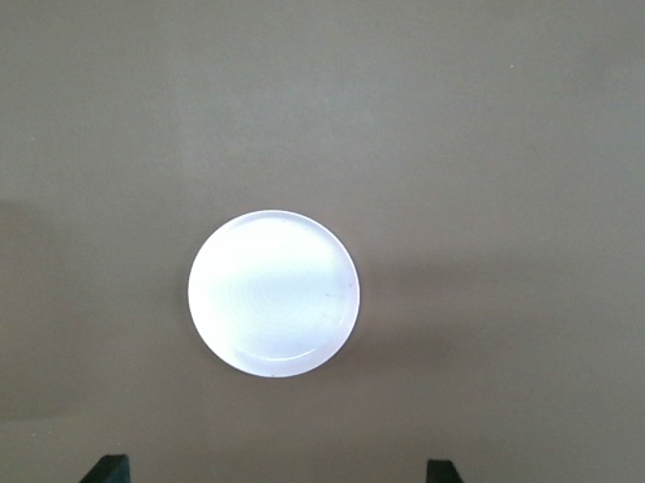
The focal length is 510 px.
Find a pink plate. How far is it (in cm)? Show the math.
Pixel: (272, 294)
Edges: (188, 293), (360, 293)
Size in the image = 360 - 188 = 172 px
Physical size ≈ 18.7 cm
Depth = focal length * physical size / size in the image = 510 * 18.7 / 172 = 55.4 cm
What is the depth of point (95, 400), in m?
0.592
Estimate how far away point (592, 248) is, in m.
0.548
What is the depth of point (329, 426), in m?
0.593
